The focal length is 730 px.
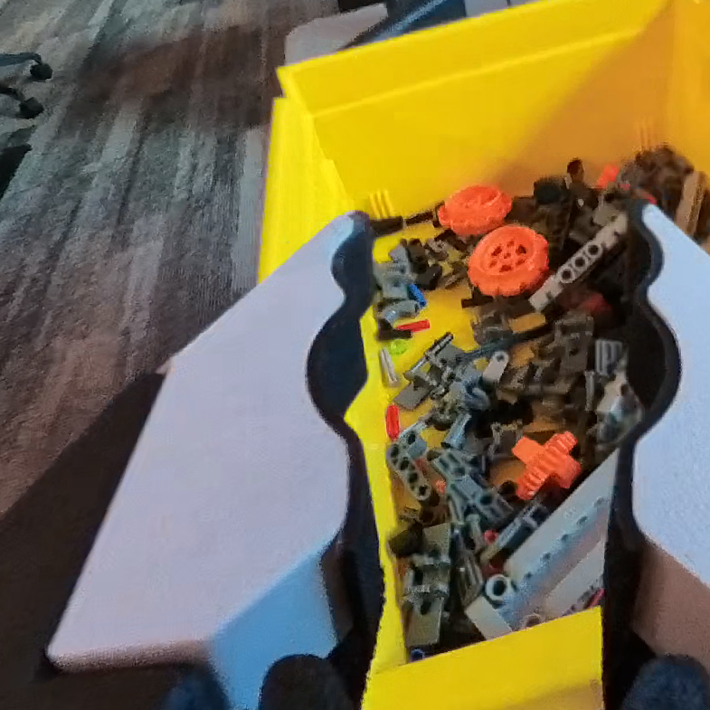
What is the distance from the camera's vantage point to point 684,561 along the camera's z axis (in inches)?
2.61

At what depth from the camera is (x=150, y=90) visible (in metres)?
2.698

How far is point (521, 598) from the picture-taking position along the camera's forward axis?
8.85 inches

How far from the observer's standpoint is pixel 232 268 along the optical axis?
174.8cm

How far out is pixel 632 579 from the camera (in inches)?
2.77

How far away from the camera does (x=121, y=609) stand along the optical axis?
0.243ft

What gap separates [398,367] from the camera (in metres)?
0.336

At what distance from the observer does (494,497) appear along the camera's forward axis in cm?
25.7

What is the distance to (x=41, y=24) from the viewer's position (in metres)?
3.727
